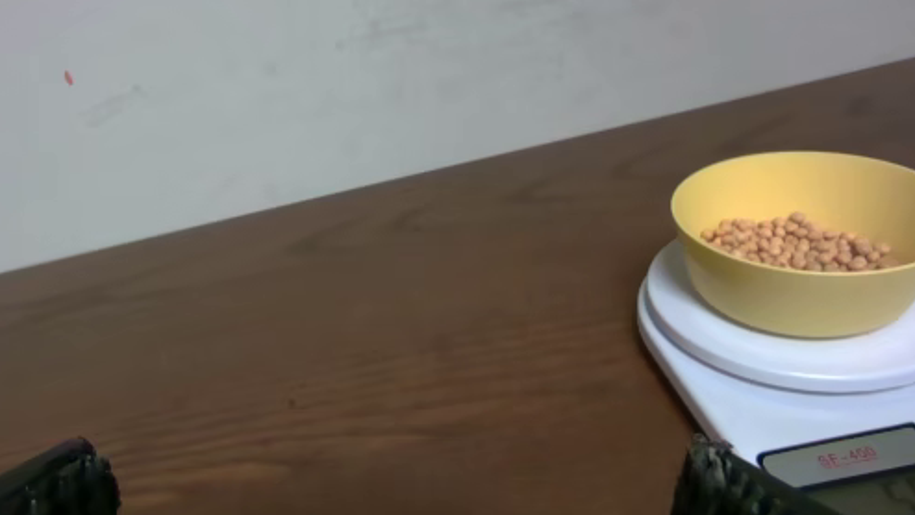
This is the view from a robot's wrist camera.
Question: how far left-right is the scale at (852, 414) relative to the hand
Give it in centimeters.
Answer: Right 19.8 cm.

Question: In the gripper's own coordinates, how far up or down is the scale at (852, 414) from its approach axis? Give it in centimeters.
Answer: Down 9.7 cm.

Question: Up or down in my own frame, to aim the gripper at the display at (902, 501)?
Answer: Down.

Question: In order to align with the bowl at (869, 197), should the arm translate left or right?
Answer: Right.

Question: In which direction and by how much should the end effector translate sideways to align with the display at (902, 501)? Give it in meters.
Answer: Right 0.194 m.

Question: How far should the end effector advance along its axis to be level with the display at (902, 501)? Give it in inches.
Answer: 3.8 in.

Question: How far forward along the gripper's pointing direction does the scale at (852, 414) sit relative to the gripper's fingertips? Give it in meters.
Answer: 0.134 m.

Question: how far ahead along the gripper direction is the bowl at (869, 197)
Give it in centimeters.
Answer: 21.8 cm.

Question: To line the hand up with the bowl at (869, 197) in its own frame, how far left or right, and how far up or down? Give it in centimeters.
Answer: Right 24.0 cm / down 2.8 cm.

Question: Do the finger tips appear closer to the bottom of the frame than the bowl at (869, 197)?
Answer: Yes.

